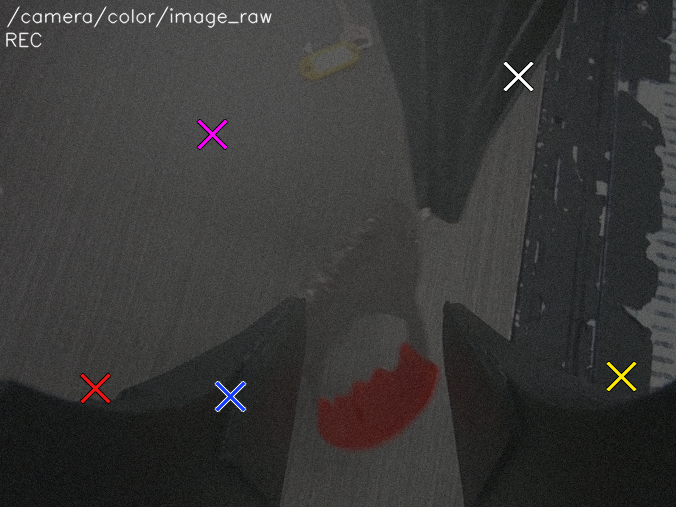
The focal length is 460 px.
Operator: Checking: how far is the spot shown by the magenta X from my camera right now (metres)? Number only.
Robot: 0.345
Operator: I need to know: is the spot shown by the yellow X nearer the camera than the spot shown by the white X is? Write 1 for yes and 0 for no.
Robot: 0
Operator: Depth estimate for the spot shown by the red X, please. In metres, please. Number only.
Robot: 0.303
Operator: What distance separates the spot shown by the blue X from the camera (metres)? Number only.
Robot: 0.079
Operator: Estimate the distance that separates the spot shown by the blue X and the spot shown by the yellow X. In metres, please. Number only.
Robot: 0.315
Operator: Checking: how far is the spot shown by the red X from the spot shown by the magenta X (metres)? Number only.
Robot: 0.189
